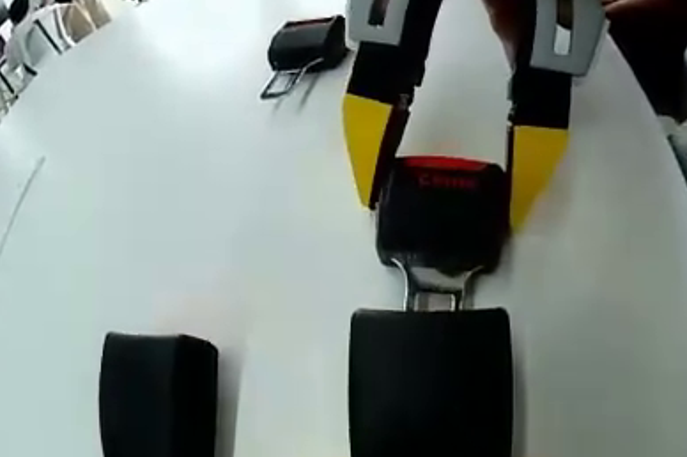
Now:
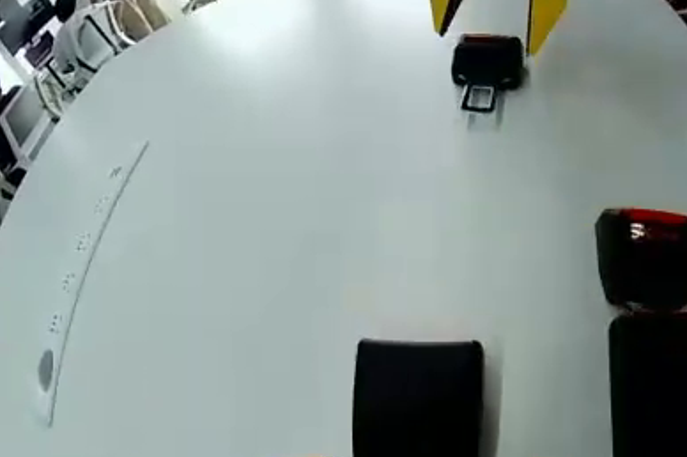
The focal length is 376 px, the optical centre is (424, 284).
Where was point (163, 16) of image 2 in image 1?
[108, 17]
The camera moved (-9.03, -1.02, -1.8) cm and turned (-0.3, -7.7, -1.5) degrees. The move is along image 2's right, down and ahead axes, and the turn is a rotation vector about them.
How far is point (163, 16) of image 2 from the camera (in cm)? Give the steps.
Match in image 1: (108, 17)
Lens distortion: too large to triangulate
Estimated depth ≈ 181.7 cm
